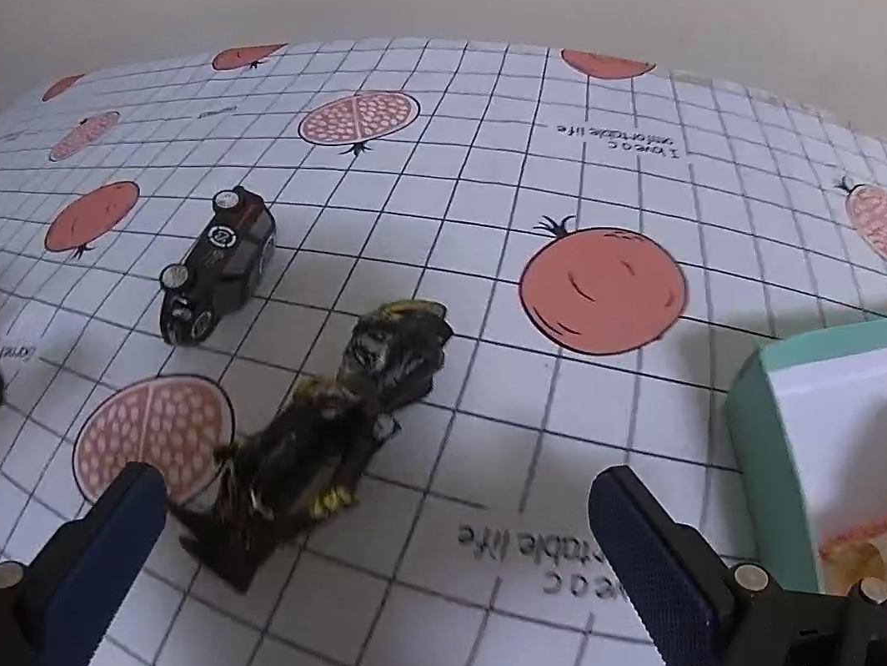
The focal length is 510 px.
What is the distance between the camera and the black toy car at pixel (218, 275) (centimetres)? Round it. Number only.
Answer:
19
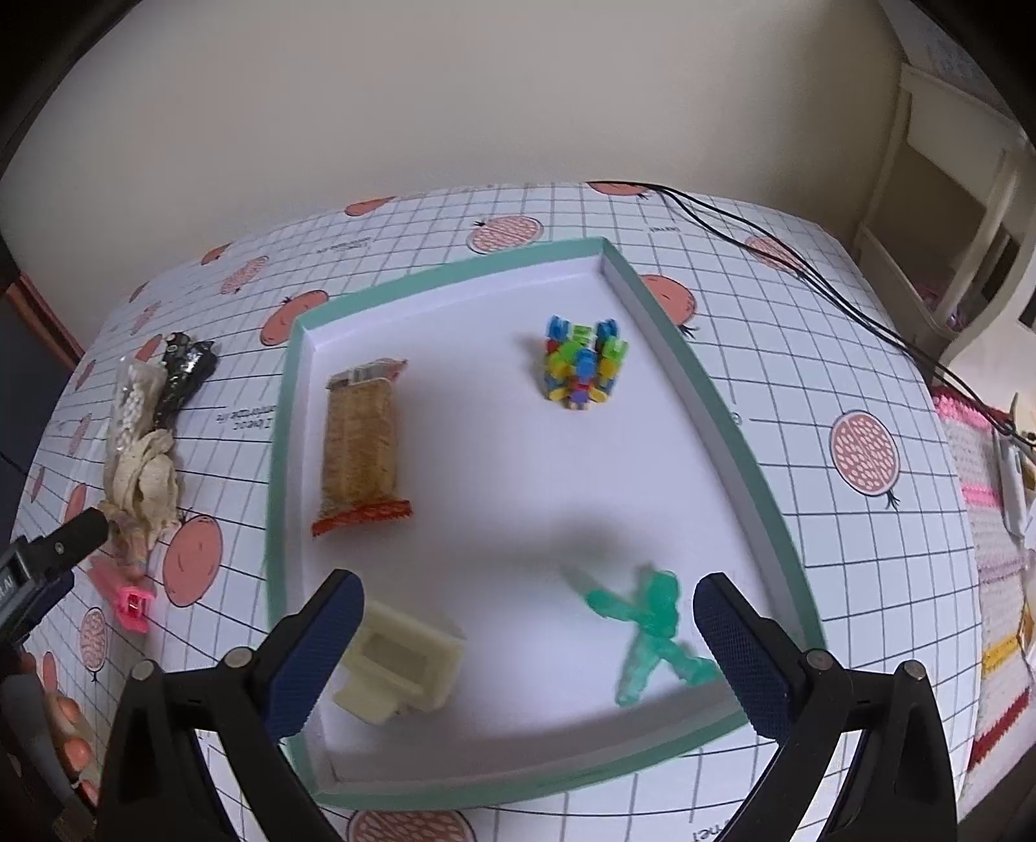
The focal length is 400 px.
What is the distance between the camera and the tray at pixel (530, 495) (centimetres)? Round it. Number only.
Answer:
19
